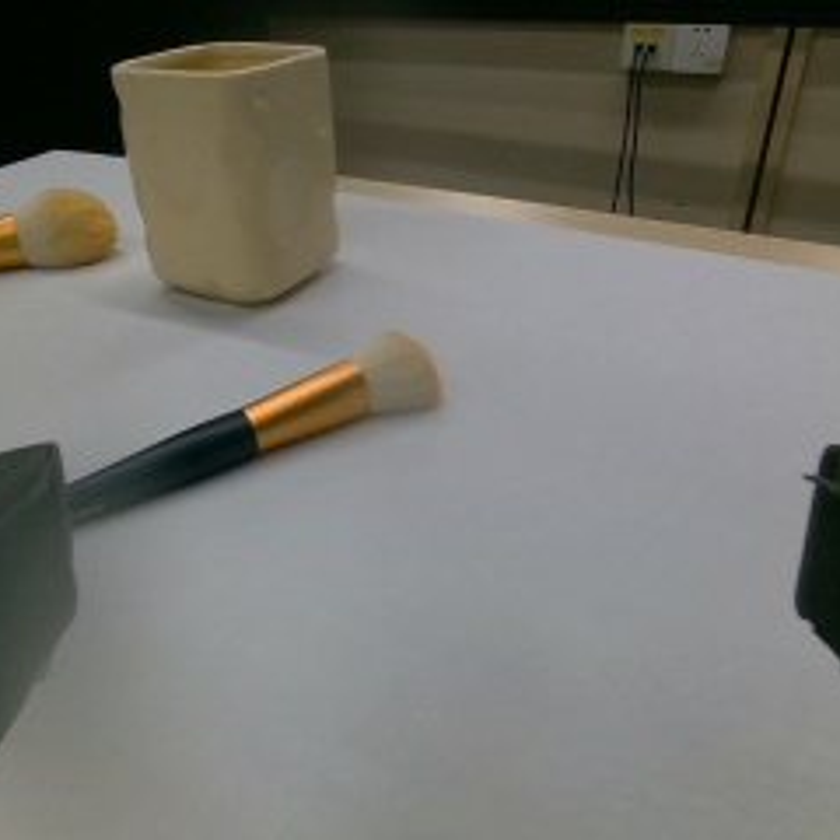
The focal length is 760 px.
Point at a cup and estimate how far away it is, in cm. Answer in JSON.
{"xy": [225, 103], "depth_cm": 31.6}
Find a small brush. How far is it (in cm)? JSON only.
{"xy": [61, 236], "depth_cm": 42.0}
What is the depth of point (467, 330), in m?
0.343
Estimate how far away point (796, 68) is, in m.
1.240
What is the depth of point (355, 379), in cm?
27.6
